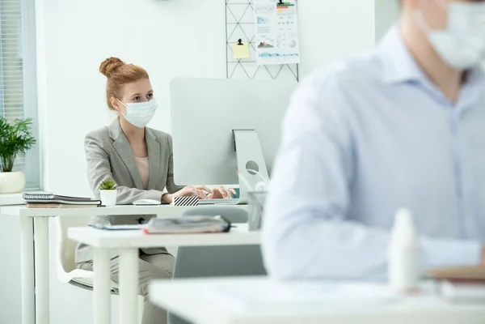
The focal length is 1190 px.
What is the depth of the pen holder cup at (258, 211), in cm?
329.7
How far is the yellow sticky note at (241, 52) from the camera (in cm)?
674.3
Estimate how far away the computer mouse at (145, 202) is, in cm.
486.5
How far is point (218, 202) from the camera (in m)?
4.833
